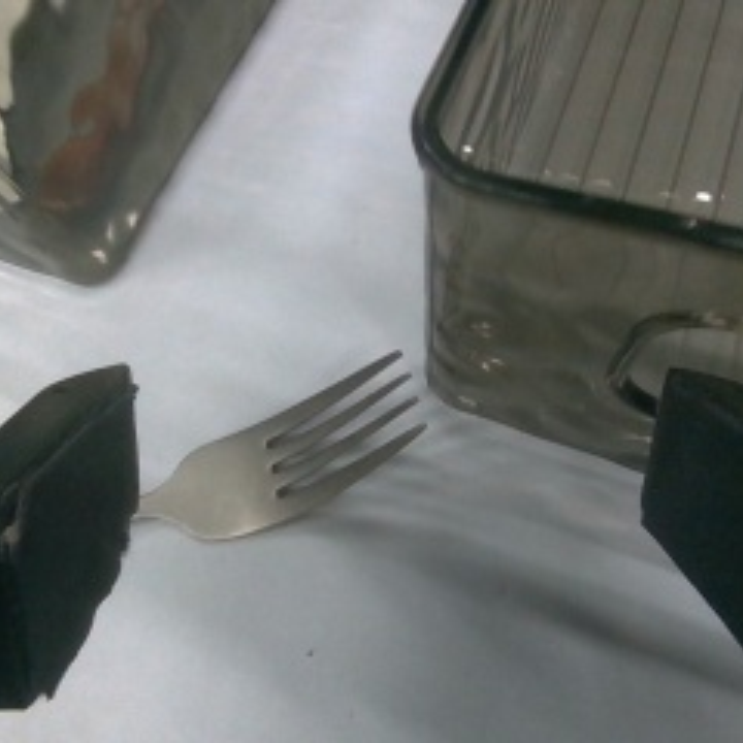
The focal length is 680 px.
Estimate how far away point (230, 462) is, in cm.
15.2
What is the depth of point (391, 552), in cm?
14.0
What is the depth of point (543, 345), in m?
0.106
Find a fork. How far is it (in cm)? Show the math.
Pixel: (255, 478)
Endpoints: (167, 522), (414, 399)
Size in the image = sqrt((414 - 167)^2 + (522 - 399)^2) = 276 px
Actual size ≈ 6.1 cm
Distance from the camera = focal length * actual size / size in the image = 680 * 6.1 / 276 = 15.0 cm
